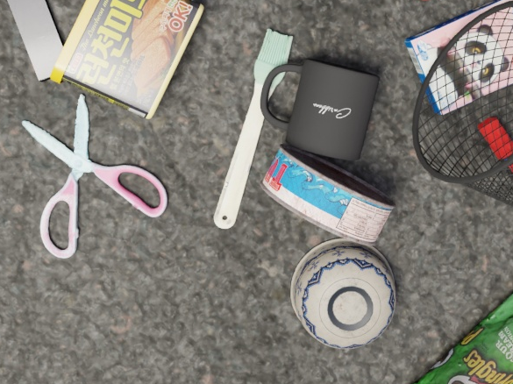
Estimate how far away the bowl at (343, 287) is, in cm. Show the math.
Opposite edges: (343, 238), (343, 348)
Physical size ~ 11.6 cm
Size in pixels = 348 - 238 = 110 px
Focal length ~ 800 px
Distance from the camera = focal length * physical size / size in pixels = 800 * 11.6 / 110 = 84.4 cm
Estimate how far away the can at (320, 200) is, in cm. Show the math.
Opposite edges: (270, 165), (385, 224)
Physical size ~ 12.8 cm
Size in pixels = sqrt((385 - 270)**2 + (224 - 165)**2) = 129 px
Distance from the camera = focal length * physical size / size in pixels = 800 * 12.8 / 129 = 79.4 cm
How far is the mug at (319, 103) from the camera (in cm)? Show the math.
Opposite edges: (260, 95), (369, 121)
Physical size ~ 11.4 cm
Size in pixels = sqrt((369 - 260)**2 + (121 - 95)**2) = 112 px
Distance from the camera = focal length * physical size / size in pixels = 800 * 11.4 / 112 = 81.4 cm
